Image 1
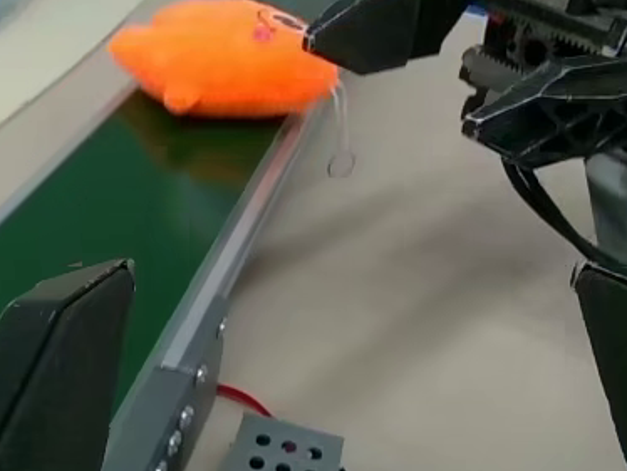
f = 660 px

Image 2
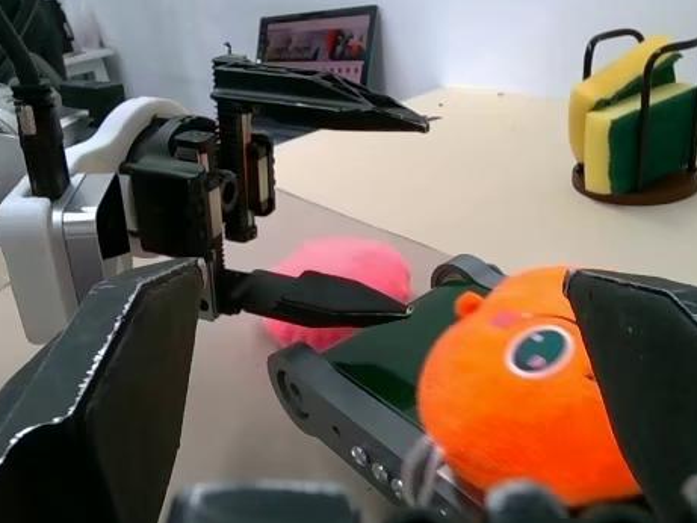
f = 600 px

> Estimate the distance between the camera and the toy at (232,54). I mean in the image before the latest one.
Approx. 0.293 metres
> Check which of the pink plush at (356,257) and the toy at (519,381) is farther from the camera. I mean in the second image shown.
The pink plush
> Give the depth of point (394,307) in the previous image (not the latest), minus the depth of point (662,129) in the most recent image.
-0.133 metres
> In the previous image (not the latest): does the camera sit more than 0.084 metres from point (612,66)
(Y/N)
Y
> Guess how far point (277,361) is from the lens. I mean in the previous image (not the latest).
Approx. 0.297 metres
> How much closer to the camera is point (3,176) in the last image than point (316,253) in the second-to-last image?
0.112 metres
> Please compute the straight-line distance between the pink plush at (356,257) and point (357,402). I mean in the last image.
Approx. 0.139 metres
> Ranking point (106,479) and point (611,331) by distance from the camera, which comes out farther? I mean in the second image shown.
Point (611,331)
